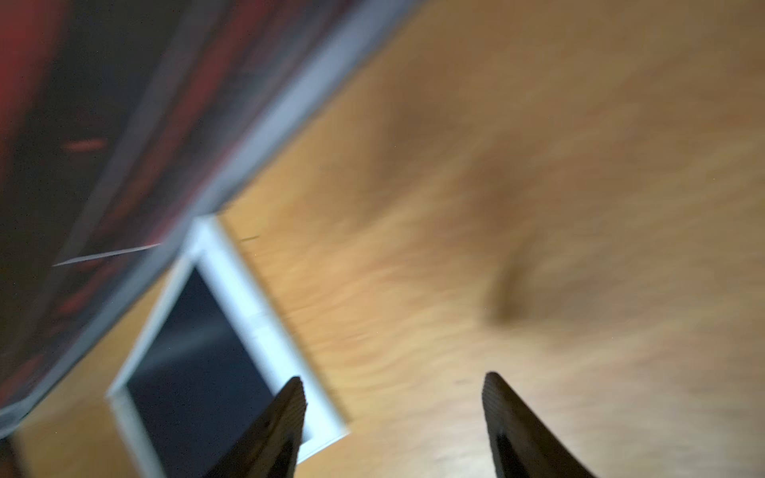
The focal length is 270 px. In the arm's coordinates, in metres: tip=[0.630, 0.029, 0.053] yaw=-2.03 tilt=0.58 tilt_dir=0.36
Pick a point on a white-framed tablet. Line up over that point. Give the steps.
White-framed tablet: pixel (195, 352)
Spot straight below the gripper: (418, 343)
Error right in the picture ≈ -0.183 m
Error up in the picture ≈ -0.043 m
Picture right, in the arm's axes = (cos(yaw), sin(yaw)) = (cos(-2.03), sin(-2.03)) = (-0.443, -0.896)
Picture up, in the arm's axes = (-sin(yaw), cos(yaw)) = (0.896, -0.443)
Move = error right × picture right + error up × picture up = -0.183 × (-0.443, -0.896) + (-0.043) × (0.896, -0.443) = (0.043, 0.183) m
Goal = tip + move = (0.630, 0.029) + (0.043, 0.183) = (0.673, 0.212) m
Length of the move = √(0.043² + 0.183²) = 0.188 m
Lined up already (within 0.02 m)? 0.188 ≥ 0.02, so no
